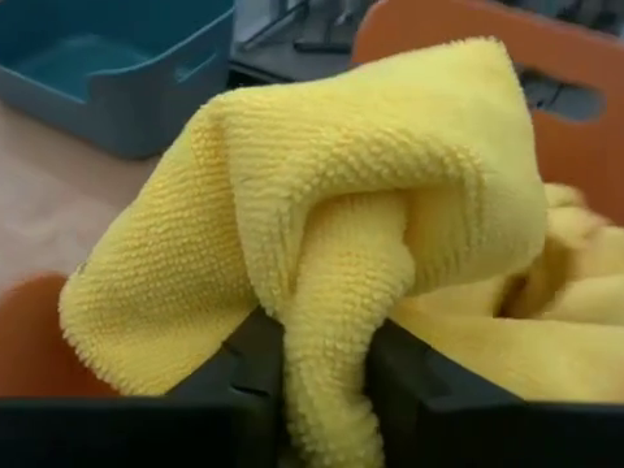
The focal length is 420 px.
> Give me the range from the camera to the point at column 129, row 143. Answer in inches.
That's 10.8 inches.
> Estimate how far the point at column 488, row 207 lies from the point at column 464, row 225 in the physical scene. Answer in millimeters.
Just about 5 millimeters.
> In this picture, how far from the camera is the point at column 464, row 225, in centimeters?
8.4 centimeters, roughly.
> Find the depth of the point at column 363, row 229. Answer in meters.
0.082 meters, roughly.
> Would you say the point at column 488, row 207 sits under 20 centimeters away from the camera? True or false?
True.
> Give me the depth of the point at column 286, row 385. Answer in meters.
Roughly 0.075 meters from the viewpoint.
